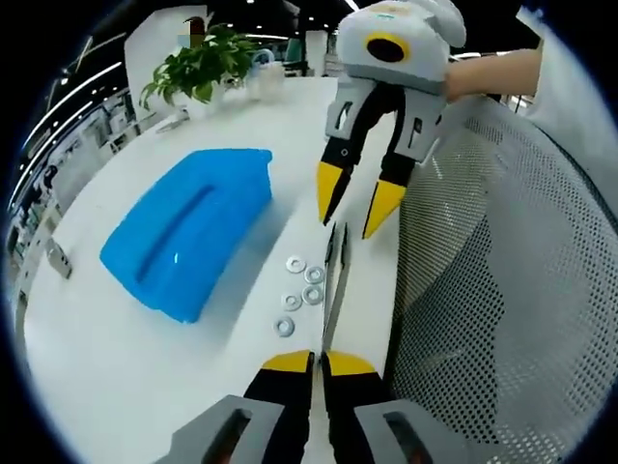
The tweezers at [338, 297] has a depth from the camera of 6 in.
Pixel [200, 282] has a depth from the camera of 5 in.
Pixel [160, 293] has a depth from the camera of 4 in.
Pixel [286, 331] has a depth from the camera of 5 in.
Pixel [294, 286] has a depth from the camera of 6 in.
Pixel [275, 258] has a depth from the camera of 7 in.
